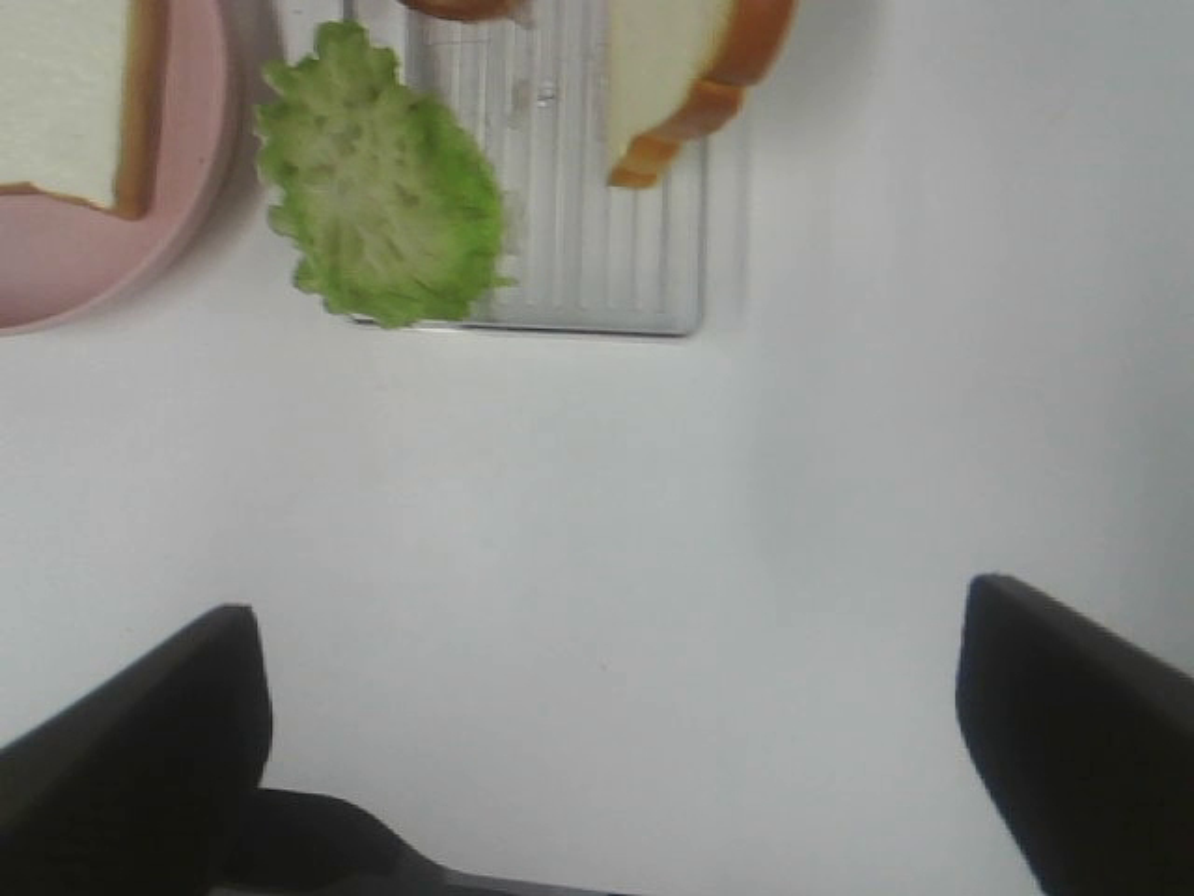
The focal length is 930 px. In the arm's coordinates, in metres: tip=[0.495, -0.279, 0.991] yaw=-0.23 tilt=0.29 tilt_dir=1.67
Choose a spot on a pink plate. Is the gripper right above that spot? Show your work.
Pink plate: at (68, 256)
Spot straight below the gripper: (642, 435)
Offset right in the picture ≈ -0.236 m
Offset up in the picture ≈ 0.070 m
Picture right, in the arm's axes = (cos(yaw), sin(yaw)) = (cos(-0.23), sin(-0.23)) = (0.974, -0.228)
Picture up, in the arm's axes = (-sin(yaw), cos(yaw)) = (0.228, 0.974)
Move = offset right * picture right + offset up * picture up = -0.236 * (0.974, -0.228) + 0.070 * (0.228, 0.974) = (-0.214, 0.122) m
Goal = tip + move = (0.495, -0.279) + (-0.214, 0.122) = (0.281, -0.157) m
Distance to move = sqrt((-0.214)^2 + 0.122^2) = 0.246 m
Lined up (within 0.02 m)? 0.246 >= 0.02, so no
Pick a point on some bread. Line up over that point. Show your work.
Bread: at (81, 60)
Spot straight below the gripper: (642, 435)
Offset right in the picture ≈ -0.220 m
Offset up in the picture ≈ 0.145 m
Picture right, in the arm's axes = (cos(yaw), sin(yaw)) = (cos(-0.23), sin(-0.23)) = (0.974, -0.228)
Picture up, in the arm's axes = (-sin(yaw), cos(yaw)) = (0.228, 0.974)
Move = offset right * picture right + offset up * picture up = -0.220 * (0.974, -0.228) + 0.145 * (0.228, 0.974) = (-0.181, 0.191) m
Goal = tip + move = (0.495, -0.279) + (-0.181, 0.191) = (0.314, -0.088) m
Distance to move = sqrt((-0.181)^2 + 0.191^2) = 0.263 m
Lined up already (within 0.02 m)? 0.263 >= 0.02, so no
